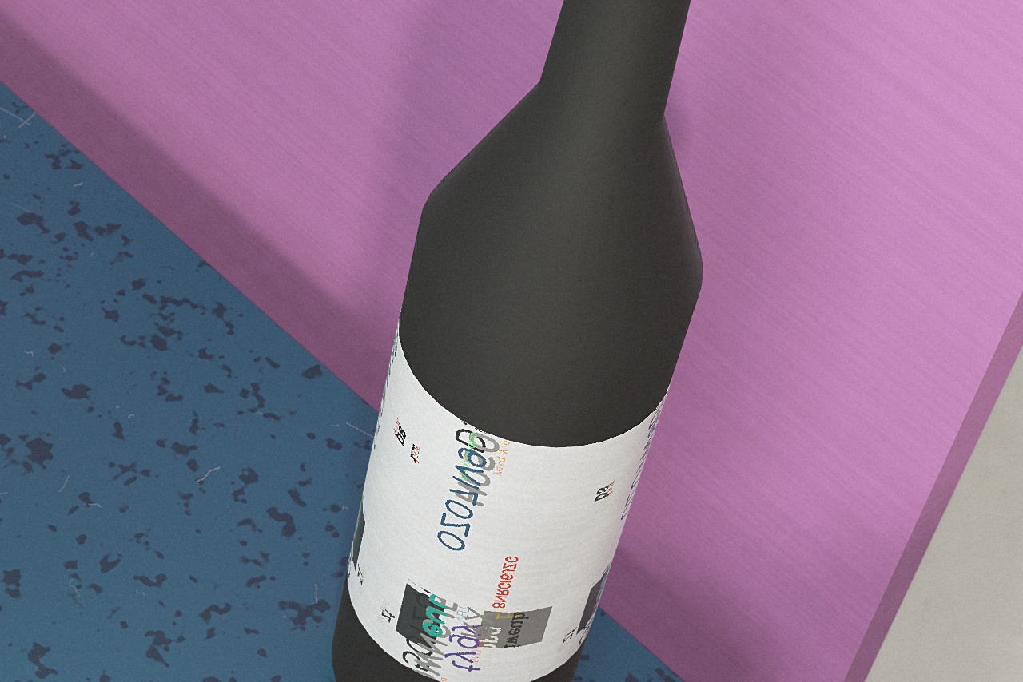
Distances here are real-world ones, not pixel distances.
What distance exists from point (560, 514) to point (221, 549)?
0.541ft

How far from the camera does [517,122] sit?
0.641 m

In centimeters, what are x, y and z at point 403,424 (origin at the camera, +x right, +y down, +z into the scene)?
(-2.9, 2.3, 70.0)

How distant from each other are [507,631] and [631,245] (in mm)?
145

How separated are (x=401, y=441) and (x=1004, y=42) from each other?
196mm

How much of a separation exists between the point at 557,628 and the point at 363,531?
63 millimetres

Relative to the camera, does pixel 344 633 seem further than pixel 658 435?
No

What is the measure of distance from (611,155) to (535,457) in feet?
0.304

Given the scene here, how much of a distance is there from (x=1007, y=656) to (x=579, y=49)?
1332 mm

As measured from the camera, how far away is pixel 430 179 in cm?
90.6

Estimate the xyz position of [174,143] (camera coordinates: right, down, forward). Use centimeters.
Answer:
(-13.2, -7.8, 101.4)

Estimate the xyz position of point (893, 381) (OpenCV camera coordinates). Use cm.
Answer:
(11.6, 1.2, 78.7)

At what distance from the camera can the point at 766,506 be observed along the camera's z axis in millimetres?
858

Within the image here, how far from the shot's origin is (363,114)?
91.7cm

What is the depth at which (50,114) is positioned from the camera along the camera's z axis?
107.1 cm

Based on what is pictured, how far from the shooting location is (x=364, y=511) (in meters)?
0.746

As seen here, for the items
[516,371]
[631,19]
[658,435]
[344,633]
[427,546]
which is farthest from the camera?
[658,435]

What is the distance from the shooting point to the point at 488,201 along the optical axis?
646mm

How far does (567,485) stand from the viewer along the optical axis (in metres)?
0.690

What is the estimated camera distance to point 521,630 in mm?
737

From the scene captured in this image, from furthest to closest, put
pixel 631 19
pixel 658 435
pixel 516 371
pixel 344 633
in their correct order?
pixel 658 435, pixel 344 633, pixel 516 371, pixel 631 19

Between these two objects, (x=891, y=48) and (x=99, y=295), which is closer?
(x=891, y=48)

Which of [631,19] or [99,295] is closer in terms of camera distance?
[631,19]
